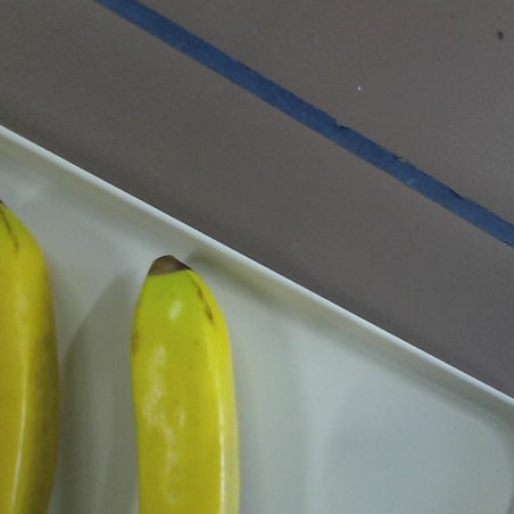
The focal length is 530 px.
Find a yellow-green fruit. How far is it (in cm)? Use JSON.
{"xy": [185, 411], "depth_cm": 17.8}
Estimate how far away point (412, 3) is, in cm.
25.1
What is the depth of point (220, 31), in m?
0.229
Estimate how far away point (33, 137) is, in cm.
20.7
